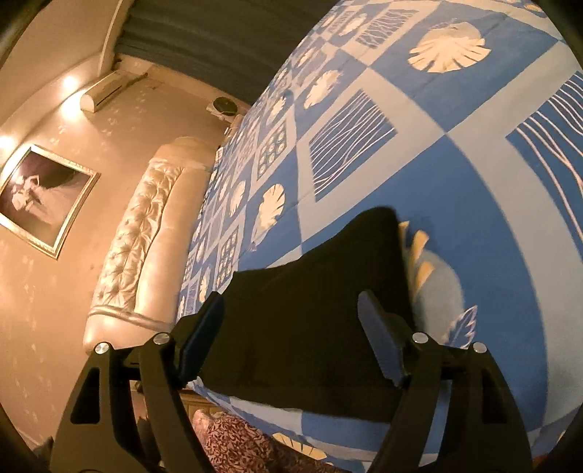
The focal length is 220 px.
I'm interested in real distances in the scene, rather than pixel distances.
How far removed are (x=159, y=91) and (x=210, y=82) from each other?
729 millimetres

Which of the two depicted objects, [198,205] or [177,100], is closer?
[198,205]

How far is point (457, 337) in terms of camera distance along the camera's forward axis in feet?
0.365

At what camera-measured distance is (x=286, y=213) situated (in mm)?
378

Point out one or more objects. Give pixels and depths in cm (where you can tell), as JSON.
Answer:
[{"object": "pants", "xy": [313, 324]}, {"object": "tufted cream headboard", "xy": [146, 233], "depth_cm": 124.8}]

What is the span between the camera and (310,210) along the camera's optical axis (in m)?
0.317

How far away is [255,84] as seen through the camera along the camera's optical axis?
2407 mm

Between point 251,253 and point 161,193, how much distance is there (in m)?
1.379

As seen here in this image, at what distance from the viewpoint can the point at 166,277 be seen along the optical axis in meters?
1.140

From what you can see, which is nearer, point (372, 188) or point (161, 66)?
point (372, 188)

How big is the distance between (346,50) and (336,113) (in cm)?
25.8

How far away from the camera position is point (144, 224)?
1.275 metres

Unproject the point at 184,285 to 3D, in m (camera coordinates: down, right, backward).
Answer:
(0.268, -0.572, -1.086)

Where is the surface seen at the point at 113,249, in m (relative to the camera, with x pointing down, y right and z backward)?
(0.091, -1.159, -1.122)

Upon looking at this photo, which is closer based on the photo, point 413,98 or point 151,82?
point 413,98

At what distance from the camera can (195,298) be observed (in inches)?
32.31

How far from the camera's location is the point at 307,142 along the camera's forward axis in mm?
401

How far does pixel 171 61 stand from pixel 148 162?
68.10 inches
